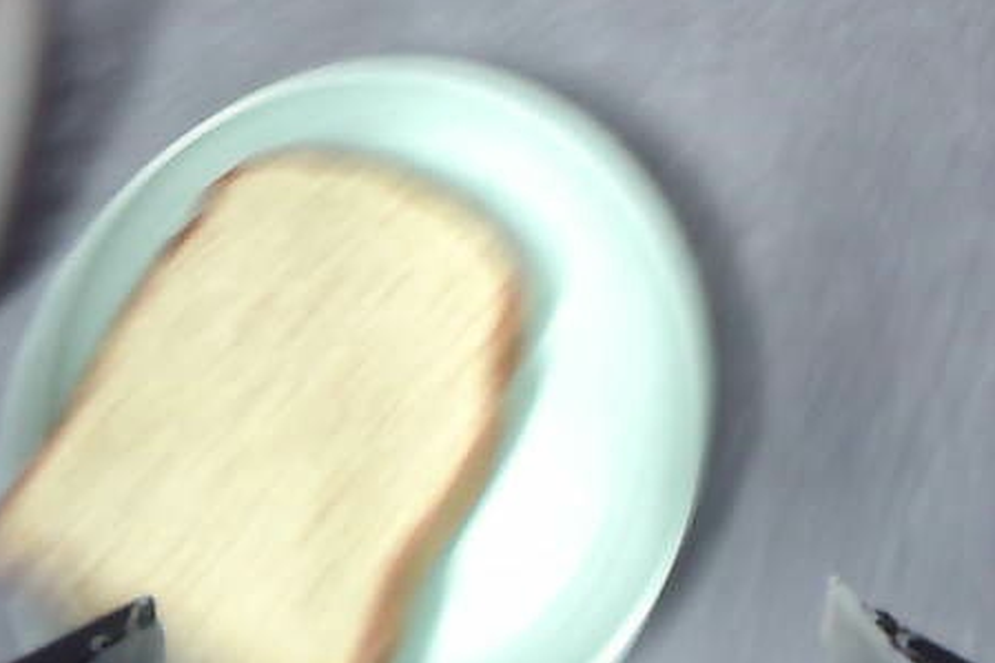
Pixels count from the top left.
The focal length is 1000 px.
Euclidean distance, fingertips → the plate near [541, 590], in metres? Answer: 0.119 m
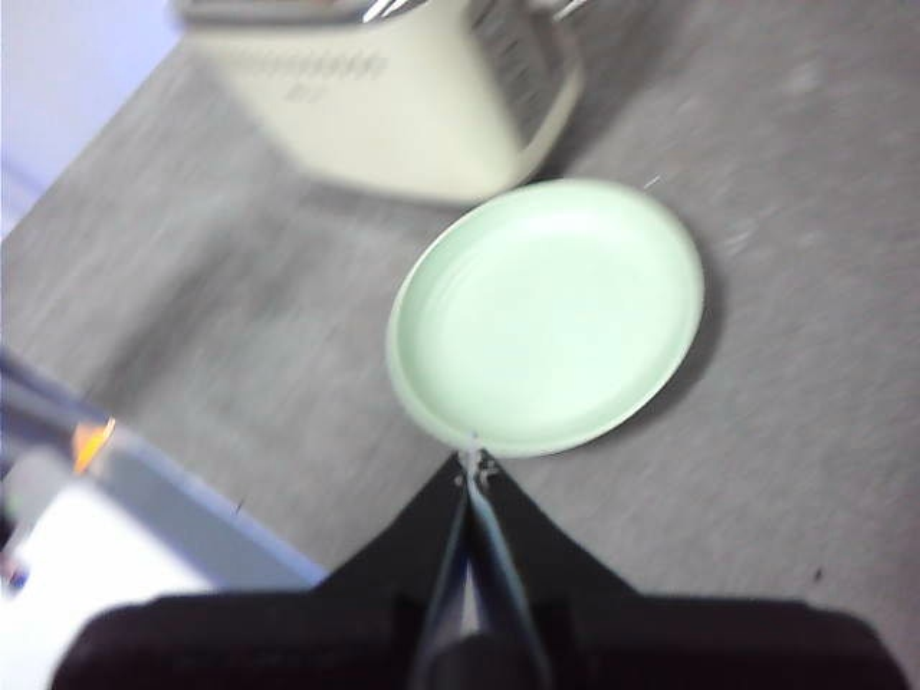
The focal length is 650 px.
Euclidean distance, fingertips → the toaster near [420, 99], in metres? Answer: 0.317 m
